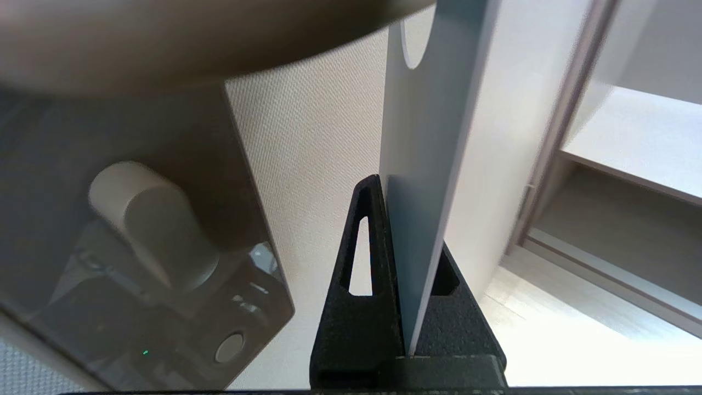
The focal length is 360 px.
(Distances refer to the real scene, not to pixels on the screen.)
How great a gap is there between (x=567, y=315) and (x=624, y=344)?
14.4 centimetres

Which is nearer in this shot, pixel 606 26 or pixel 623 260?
pixel 606 26

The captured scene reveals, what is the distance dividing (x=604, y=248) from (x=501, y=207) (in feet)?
1.662

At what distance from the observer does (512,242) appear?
112.9 centimetres

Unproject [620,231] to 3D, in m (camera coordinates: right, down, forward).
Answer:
(0.849, 0.093, 1.131)

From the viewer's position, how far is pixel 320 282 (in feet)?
1.175

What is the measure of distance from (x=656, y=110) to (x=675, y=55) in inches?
6.29

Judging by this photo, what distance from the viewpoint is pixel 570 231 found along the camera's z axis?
1.148 meters

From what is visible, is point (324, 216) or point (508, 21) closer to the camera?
point (324, 216)

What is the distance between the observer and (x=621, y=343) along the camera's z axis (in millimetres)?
951

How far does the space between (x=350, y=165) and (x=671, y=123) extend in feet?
3.689

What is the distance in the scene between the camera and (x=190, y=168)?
0.190m

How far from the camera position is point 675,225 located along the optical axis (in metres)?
1.130

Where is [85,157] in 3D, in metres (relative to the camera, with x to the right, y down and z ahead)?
(-0.115, -0.019, 0.152)

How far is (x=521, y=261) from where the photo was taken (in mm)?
1146

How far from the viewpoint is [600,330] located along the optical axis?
0.980m

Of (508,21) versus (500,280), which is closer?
(508,21)
